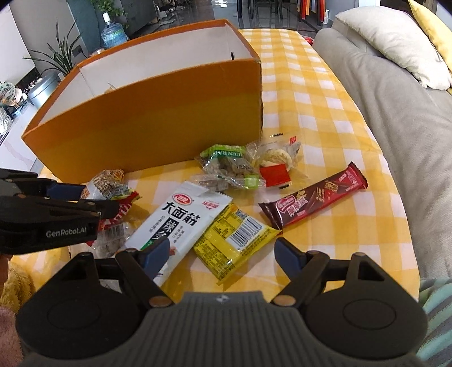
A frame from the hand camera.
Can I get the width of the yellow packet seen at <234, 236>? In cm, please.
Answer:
approx. 5.7 centimeters
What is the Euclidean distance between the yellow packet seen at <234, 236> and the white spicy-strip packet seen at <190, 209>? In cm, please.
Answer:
approx. 5.0 centimeters
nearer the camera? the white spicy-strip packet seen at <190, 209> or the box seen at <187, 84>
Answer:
the box
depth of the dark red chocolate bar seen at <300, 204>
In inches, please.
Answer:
approx. 7.5 inches
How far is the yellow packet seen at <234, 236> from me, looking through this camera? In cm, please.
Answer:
approx. 17.7 centimeters
